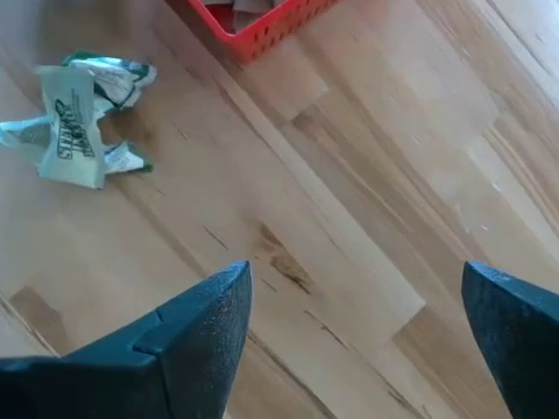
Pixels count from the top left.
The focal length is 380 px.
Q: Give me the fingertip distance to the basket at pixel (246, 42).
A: Approximately 146 mm
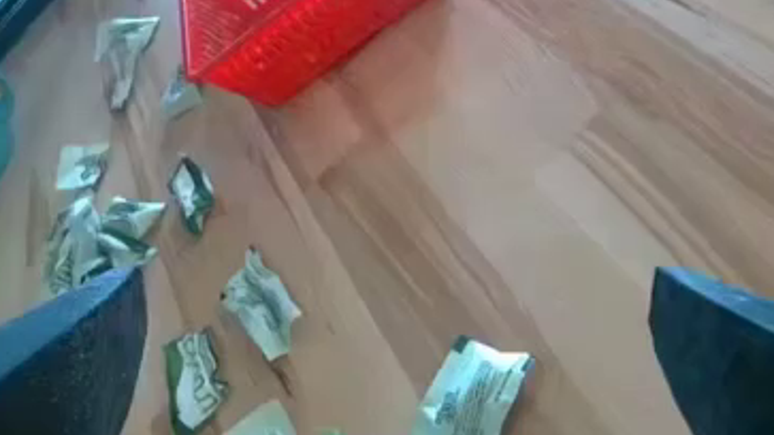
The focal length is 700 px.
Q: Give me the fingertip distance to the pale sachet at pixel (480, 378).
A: Approximately 155 mm
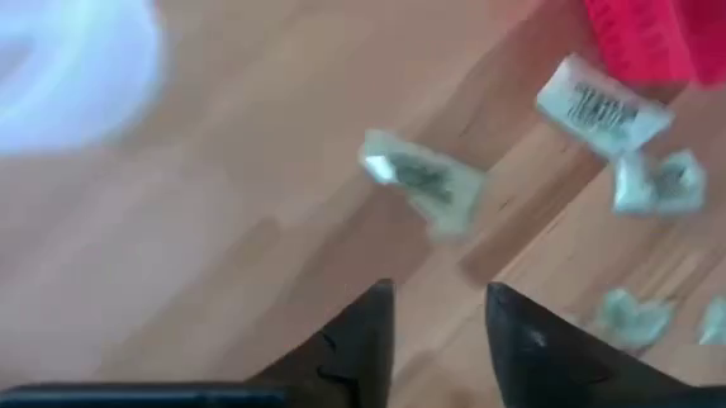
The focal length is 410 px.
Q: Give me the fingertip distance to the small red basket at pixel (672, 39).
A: Approximately 147 mm
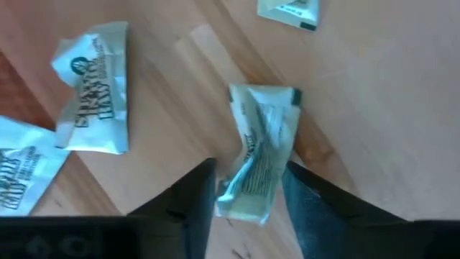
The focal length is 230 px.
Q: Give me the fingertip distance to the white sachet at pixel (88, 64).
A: Approximately 89 mm
